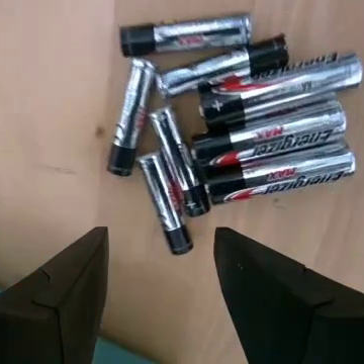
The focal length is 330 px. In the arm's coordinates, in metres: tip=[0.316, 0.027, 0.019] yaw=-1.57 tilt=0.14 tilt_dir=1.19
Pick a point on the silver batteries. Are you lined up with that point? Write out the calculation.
Silver batteries: at (236, 120)
Spot straight below the gripper: (171, 220)
Offset right in the picture ≈ 0.022 m
Offset up in the picture ≈ 0.039 m
Picture right, in the arm's axes = (cos(yaw), sin(yaw)) = (cos(-1.57), sin(-1.57)) = (0.001, -1.000)
Picture up, in the arm's axes = (-sin(yaw), cos(yaw)) = (1.000, 0.001)
Move = offset right × picture right + offset up × picture up = 0.022 × (0.001, -1.000) + 0.039 × (1.000, 0.001) = (0.039, -0.022) m
Target = tip + move = (0.316, 0.027) + (0.039, -0.022) = (0.355, 0.005) m
Length of the move = √(0.039² + (-0.022)²) = 0.045 m
Lined up (within 0.02 m)? 0.045 ≥ 0.02, so no
